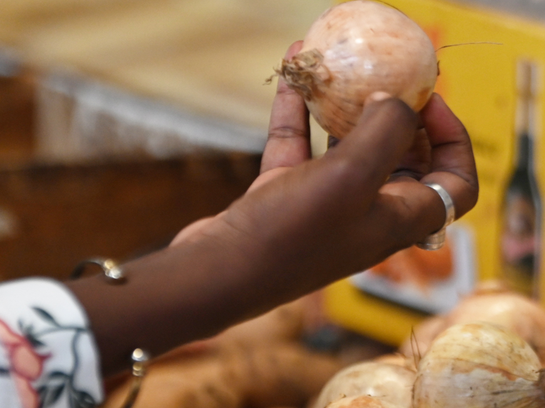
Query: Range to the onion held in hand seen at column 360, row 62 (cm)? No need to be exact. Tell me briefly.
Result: It's about 63 centimeters away.
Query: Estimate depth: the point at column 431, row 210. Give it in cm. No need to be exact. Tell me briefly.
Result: I'd estimate 63 centimeters.
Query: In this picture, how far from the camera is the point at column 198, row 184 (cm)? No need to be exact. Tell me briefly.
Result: About 134 centimeters.
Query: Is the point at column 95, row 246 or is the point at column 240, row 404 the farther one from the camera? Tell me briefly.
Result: The point at column 95, row 246 is more distant.
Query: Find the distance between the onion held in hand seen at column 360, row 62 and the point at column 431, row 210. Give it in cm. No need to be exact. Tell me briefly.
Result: approx 7 centimeters
